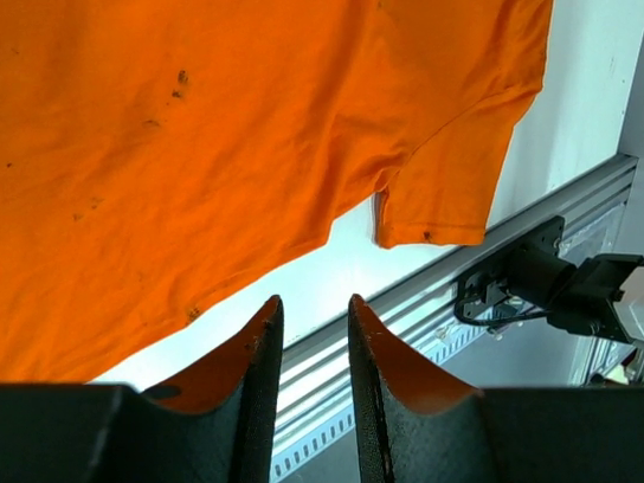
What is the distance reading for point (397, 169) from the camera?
382 mm

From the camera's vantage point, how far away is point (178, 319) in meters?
0.310

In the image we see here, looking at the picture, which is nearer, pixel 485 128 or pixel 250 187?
pixel 250 187

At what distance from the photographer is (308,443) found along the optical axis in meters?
0.452

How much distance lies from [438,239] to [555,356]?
19.34 inches

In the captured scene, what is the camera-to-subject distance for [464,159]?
0.434 metres

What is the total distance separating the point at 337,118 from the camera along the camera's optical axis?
0.328 m

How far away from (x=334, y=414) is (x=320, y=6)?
1.196ft

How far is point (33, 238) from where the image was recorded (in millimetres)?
240

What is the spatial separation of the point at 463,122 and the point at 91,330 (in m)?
0.338

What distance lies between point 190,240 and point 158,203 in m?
0.034

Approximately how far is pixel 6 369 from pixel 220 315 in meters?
0.133

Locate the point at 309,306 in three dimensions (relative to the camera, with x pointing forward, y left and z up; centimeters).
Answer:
(39.0, 1.0, -5.4)

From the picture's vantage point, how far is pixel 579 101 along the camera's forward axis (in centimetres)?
53.7

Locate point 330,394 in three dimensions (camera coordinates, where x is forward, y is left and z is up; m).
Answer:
(0.447, -0.009, -0.149)

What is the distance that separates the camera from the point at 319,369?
0.425 meters

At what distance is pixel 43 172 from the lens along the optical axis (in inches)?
9.08

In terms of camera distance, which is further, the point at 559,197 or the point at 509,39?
the point at 559,197

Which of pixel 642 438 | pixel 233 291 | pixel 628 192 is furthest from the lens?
pixel 628 192

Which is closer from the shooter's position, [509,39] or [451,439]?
[451,439]

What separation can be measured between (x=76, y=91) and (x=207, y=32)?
0.077 metres

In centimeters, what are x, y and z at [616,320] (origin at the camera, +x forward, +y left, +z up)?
(44.2, -28.3, -7.6)

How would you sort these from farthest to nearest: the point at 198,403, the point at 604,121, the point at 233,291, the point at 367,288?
the point at 604,121
the point at 367,288
the point at 233,291
the point at 198,403
